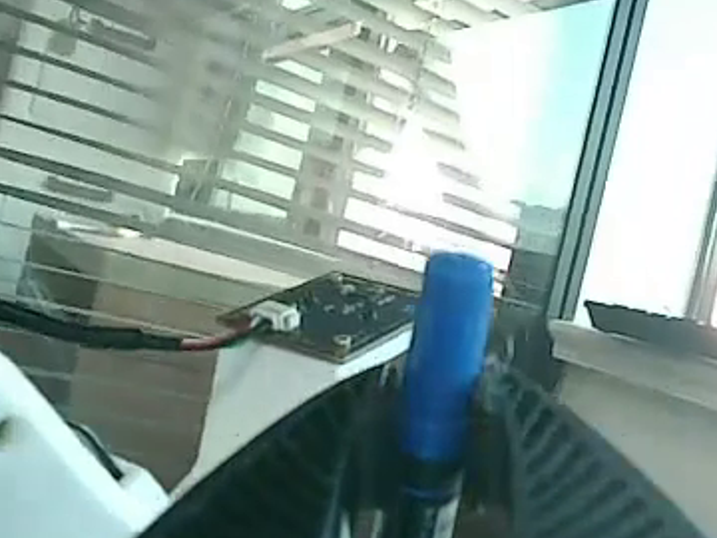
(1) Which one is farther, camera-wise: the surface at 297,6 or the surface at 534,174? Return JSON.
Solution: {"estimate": "surface at 534,174"}
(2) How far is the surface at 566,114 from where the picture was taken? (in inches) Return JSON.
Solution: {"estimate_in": 31.8}
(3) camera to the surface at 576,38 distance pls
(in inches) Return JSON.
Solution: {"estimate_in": 31.6}
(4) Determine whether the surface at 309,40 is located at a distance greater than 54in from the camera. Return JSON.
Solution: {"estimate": false}
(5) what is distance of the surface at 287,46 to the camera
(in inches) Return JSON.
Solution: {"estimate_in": 27.4}
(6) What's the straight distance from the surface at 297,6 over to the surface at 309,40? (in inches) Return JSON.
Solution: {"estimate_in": 1.1}
